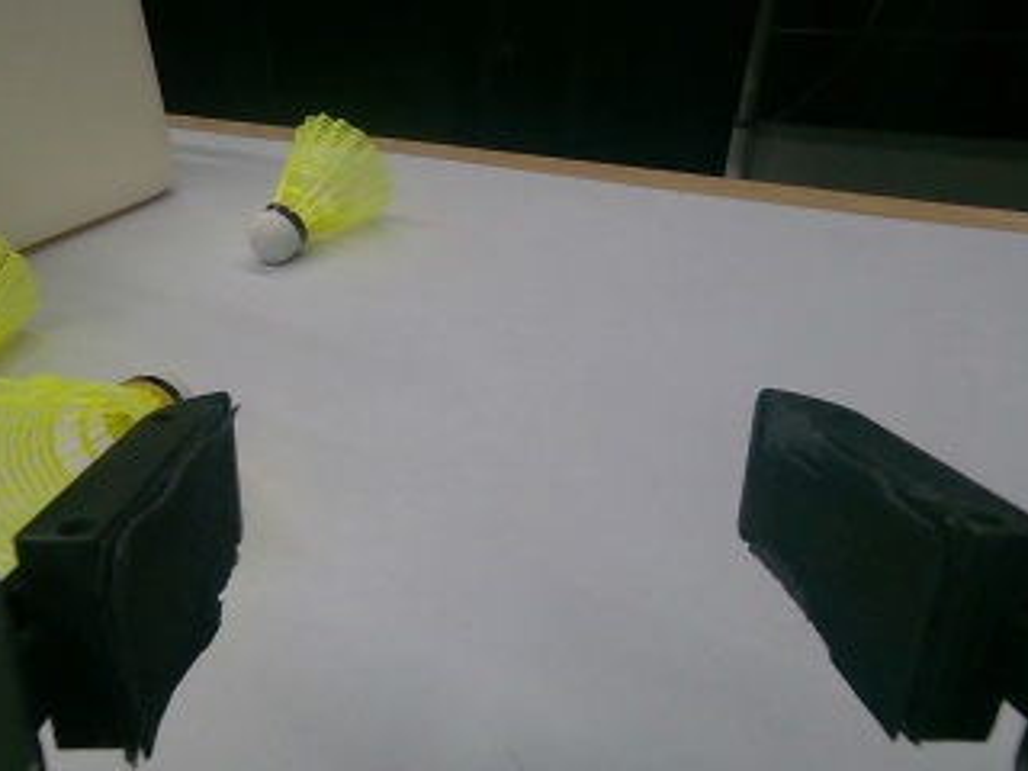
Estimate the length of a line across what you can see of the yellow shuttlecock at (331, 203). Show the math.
True span ~ 5.0 cm
Endpoints: (280, 180), (365, 219)
Span in the image = sqrt((365 - 280)**2 + (219 - 180)**2) = 94 px
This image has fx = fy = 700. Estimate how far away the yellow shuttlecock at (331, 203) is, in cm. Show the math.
Distance = focal length * true span / span in the image = 700 * 5.0 / 94 = 37.2 cm
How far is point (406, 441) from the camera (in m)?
0.24
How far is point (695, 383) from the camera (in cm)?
26.1
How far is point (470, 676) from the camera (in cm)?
16.5
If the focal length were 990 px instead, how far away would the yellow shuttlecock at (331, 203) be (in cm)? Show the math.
Distance = focal length * true span / span in the image = 990 * 5.0 / 94 = 52.7 cm
